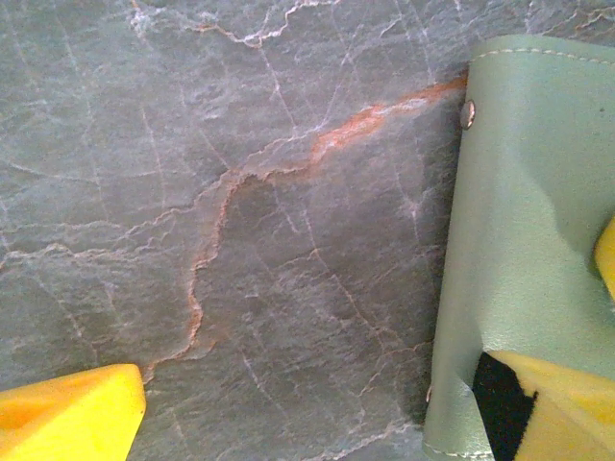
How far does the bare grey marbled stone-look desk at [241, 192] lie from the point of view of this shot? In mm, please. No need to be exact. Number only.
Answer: 93
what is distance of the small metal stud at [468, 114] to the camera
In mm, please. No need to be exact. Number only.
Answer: 91
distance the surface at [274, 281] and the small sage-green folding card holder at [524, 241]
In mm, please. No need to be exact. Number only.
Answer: 63
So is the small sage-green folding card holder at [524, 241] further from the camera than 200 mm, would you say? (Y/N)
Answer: N.
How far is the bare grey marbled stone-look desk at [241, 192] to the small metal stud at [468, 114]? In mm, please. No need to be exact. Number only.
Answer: 58
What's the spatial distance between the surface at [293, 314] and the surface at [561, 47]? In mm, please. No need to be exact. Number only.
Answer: 88
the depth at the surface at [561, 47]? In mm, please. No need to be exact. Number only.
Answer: 84
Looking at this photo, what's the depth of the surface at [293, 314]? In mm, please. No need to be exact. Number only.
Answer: 98
